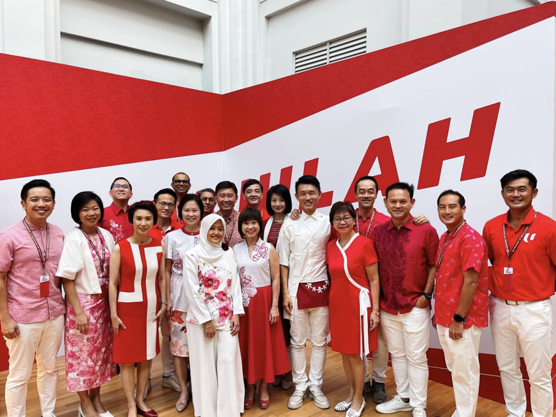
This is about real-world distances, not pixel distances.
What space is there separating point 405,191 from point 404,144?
107cm

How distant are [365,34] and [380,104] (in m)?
2.20

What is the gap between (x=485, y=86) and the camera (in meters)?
3.08

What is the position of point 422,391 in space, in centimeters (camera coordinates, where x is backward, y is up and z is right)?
(-269, -114, 90)

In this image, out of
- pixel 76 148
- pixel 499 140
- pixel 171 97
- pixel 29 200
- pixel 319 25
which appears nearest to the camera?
pixel 29 200

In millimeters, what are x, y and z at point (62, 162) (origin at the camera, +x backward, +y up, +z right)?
(-4068, 429, -2022)

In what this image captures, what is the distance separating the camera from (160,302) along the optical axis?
2.93m

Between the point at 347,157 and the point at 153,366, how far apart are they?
2.55 metres

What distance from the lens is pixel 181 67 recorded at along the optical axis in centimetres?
649

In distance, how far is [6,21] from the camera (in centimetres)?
463

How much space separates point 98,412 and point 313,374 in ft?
4.77

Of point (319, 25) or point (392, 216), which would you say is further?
point (319, 25)

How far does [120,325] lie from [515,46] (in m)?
3.17

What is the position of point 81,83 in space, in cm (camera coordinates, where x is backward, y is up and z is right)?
(-418, 121, -190)

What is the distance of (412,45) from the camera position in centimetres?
349

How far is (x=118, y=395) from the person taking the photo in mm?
3190

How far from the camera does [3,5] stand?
4.60m

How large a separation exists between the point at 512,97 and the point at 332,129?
5.23 ft

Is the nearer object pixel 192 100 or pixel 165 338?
pixel 165 338

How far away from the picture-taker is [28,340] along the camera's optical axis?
2.52 meters

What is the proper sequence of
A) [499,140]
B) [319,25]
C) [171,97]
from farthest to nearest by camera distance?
[319,25], [171,97], [499,140]

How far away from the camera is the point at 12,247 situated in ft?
8.14

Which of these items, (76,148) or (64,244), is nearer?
(64,244)
